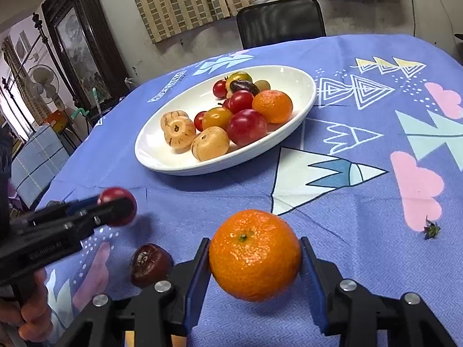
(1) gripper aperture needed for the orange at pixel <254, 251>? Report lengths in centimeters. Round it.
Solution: Approximately 4 cm.
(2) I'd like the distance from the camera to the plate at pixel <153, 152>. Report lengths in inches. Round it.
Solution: Approximately 11 in.
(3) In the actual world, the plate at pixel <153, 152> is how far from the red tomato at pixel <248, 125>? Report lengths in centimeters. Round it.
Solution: Approximately 15 cm.
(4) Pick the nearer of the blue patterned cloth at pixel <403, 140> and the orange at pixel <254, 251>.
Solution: The orange.
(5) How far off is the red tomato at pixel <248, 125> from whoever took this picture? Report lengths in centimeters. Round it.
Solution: Approximately 22 cm.
